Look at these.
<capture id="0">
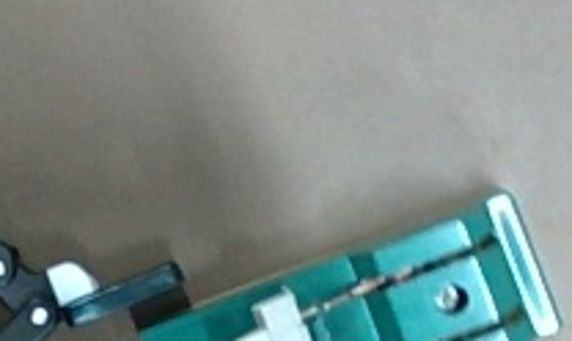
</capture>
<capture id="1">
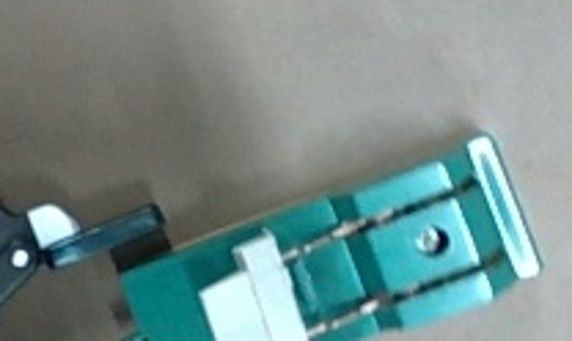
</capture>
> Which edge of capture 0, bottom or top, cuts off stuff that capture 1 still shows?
bottom
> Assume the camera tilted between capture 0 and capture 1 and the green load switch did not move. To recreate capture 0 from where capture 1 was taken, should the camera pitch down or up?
up
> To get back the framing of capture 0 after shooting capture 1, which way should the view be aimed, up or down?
up
